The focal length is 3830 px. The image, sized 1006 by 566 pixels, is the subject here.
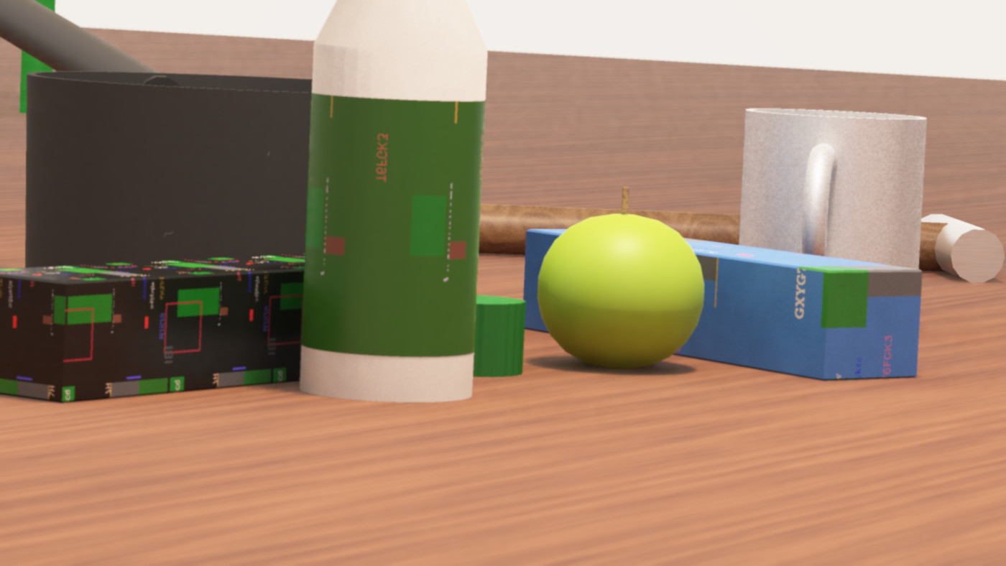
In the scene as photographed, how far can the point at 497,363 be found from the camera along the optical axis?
1.352 metres

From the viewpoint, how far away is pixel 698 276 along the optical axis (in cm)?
139.0

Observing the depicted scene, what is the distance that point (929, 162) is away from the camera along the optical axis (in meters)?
3.168

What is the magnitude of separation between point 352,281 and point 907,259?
0.372 m

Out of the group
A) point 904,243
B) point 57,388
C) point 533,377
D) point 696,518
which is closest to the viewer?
point 696,518

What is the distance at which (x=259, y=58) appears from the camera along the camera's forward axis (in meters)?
5.492

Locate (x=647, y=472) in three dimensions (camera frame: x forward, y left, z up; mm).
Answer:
(1112, -42, -55)

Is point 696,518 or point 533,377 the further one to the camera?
point 533,377

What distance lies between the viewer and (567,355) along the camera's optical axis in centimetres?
144.1

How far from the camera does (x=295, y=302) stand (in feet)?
4.275

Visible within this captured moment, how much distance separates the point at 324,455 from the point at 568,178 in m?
1.567

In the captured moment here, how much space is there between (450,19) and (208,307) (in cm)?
12.4

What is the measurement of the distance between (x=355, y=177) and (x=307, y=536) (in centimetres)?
31.4

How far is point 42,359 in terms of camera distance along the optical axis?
1218 millimetres

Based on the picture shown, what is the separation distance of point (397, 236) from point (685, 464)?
0.166 metres

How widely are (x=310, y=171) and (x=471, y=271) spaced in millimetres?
63

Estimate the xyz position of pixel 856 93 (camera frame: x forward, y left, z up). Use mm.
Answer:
(5119, -473, 254)

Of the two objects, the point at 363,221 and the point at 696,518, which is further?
the point at 363,221

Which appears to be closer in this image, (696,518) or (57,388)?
(696,518)

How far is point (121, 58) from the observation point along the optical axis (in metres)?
1.582

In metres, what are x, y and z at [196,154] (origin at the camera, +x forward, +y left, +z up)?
(1.405, 0.112, 0.047)

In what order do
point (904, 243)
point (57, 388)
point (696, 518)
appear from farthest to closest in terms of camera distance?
point (904, 243) → point (57, 388) → point (696, 518)

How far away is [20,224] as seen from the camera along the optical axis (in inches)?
78.38
